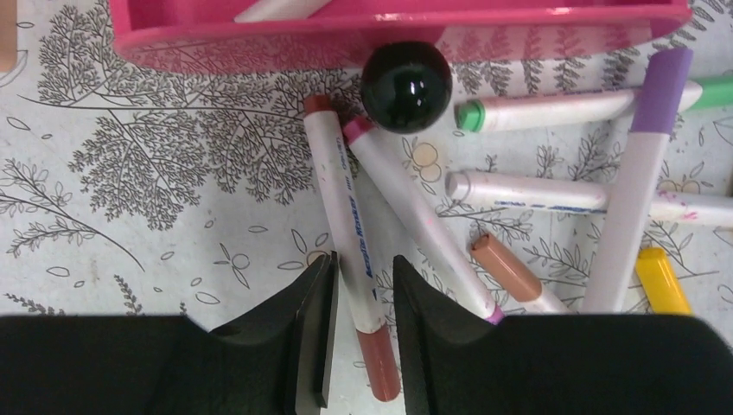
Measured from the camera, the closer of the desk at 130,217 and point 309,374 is point 309,374.
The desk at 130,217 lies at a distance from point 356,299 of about 9.6 cm.
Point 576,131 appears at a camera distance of 15.3 cm.
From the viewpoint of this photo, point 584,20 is 10.5 cm away.
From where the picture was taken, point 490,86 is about 15.0 cm away.
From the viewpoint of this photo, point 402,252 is 15.3 cm away.
